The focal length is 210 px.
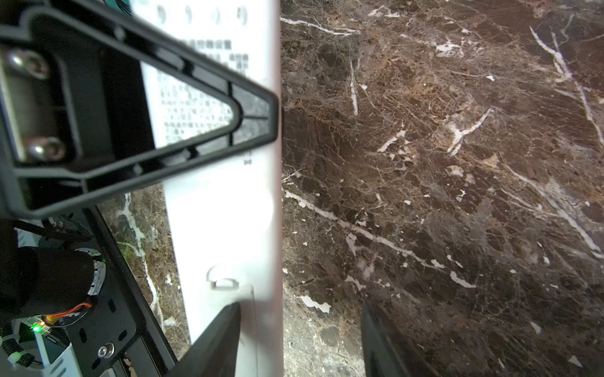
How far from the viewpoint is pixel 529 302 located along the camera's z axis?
0.179 meters

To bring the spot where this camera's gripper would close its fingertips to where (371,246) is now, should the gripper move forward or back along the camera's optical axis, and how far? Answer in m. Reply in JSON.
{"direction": "forward", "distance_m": 0.122}

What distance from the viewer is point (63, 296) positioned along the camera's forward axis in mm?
218

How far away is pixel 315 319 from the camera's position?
0.205 m

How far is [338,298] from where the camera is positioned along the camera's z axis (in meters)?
0.207

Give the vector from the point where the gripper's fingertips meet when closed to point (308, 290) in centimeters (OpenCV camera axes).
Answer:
(1.0, 4.0, 12.0)

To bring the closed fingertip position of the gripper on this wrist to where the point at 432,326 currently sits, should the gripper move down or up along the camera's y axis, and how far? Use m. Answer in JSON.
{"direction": "down", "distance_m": 0.058}

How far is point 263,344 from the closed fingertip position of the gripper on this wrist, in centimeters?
2.5

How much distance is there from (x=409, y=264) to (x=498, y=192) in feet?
0.369

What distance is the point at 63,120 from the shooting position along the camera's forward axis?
64 millimetres

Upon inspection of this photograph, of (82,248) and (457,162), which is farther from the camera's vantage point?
(82,248)

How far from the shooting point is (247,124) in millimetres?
72

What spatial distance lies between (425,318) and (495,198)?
0.425 ft

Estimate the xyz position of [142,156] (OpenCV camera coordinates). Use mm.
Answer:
(-50, -11, 67)

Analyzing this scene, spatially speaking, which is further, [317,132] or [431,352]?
[317,132]

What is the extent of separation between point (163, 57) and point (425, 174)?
0.242 metres

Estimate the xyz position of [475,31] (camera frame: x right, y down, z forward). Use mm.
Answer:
(224, -196, 271)

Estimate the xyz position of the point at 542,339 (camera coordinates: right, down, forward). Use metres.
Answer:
(0.196, 0.109, 0.170)

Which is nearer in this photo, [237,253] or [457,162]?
[237,253]

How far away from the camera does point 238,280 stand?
3.71 inches

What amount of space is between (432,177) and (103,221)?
41.9 cm

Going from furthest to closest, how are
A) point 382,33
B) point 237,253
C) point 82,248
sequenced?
point 382,33, point 82,248, point 237,253

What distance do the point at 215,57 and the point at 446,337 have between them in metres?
0.248

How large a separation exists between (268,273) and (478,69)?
32.8 centimetres

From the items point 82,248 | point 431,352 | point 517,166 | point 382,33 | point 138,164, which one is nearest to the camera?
point 138,164

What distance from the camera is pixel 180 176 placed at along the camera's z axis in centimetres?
8.3

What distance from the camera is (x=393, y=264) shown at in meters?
0.207
